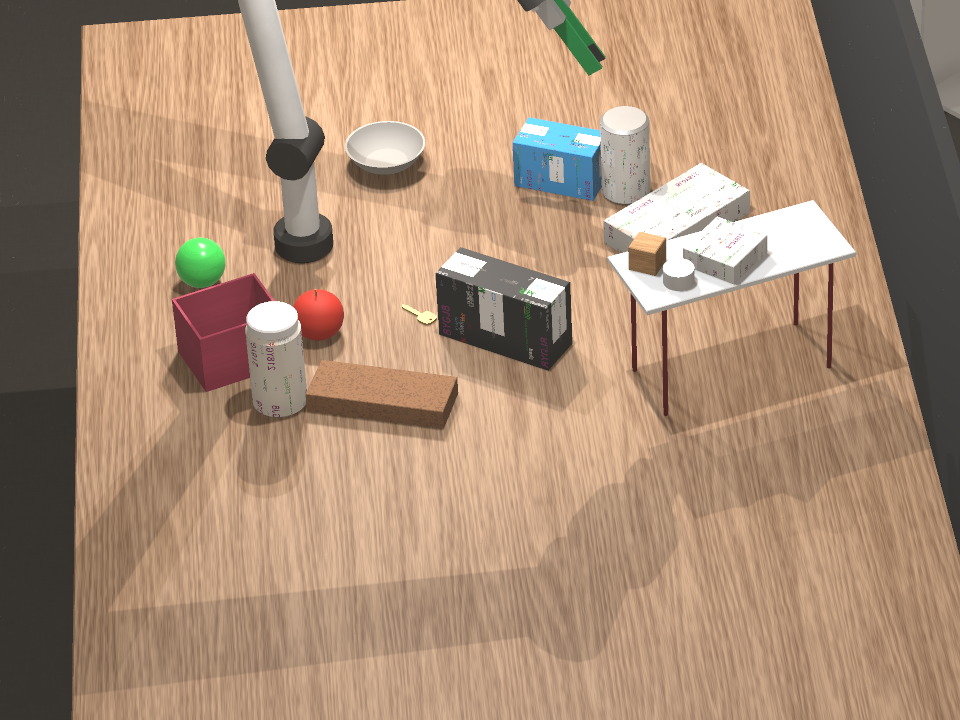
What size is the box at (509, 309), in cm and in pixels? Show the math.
Actual size ≈ 18.2 cm
Edges: (436, 285), (571, 330)
Apparent size = √((571 - 436)² + (330 - 285)²) = 142 px
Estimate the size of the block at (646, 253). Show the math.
Actual size ≈ 4.8 cm
Edges: (643, 272), (651, 234)
Apparent size = √((651 - 643)² + (272 - 234)²) = 39 px
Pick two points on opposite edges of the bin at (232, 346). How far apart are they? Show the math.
Actual size ≈ 12.9 cm
Edges: (214, 286), (243, 379)
Apparent size = √((243 - 214)² + (379 - 286)²) = 97 px
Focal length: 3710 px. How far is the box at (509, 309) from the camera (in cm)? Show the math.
Depth = focal length · actual size / apparent size = 3710 · 18.2 / 142 = 475.5 cm
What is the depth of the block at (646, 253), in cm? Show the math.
Depth = focal length · actual size / apparent size = 3710 · 4.8 / 39 = 456.6 cm
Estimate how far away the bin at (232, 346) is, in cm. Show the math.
Depth = focal length · actual size / apparent size = 3710 · 12.9 / 97 = 493.4 cm
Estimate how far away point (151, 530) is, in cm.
454.1
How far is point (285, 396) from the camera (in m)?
4.674
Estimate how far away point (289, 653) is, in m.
4.358
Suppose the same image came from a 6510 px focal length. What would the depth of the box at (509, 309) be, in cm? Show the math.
Depth = focal length · actual size / apparent size = 6510 · 18.2 / 142 = 834.4 cm
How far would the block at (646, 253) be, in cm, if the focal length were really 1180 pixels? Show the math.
Depth = focal length · actual size / apparent size = 1180 · 4.8 / 39 = 145.2 cm
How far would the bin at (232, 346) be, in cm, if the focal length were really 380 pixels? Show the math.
Depth = focal length · actual size / apparent size = 380 · 12.9 / 97 = 50.5 cm
